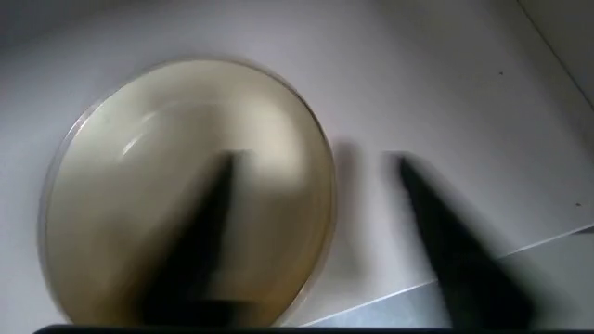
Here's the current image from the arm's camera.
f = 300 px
### Is the smaller cream dish at pixel <187, 186> less than 30 centimetres out from the lens?
1) No
2) Yes
2

### Please tell me the depth of point <157, 173> as seen from the camera.
1) 15.8 centimetres
2) 56.2 centimetres
3) 24.1 centimetres
4) 36.8 centimetres
1

### is point <341, 238> further away than 30 centimetres from cam
1) Yes
2) No
2

